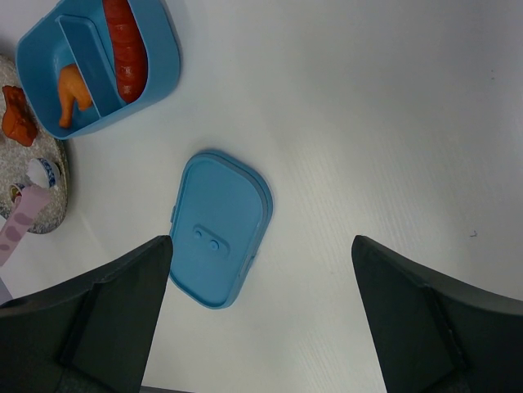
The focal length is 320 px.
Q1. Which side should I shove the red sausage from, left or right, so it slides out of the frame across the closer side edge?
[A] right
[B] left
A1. A

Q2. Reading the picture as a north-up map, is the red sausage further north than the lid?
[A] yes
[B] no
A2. A

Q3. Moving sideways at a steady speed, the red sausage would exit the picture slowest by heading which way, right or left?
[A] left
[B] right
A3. B

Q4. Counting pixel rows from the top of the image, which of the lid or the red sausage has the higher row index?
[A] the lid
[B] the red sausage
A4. A

